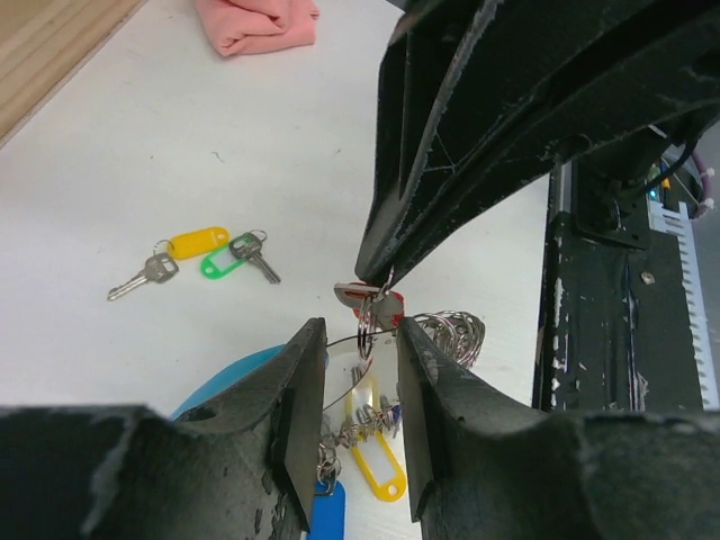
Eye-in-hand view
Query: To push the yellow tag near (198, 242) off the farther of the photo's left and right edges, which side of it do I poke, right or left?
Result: left
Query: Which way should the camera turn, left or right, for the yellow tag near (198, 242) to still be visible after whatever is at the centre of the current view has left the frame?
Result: left
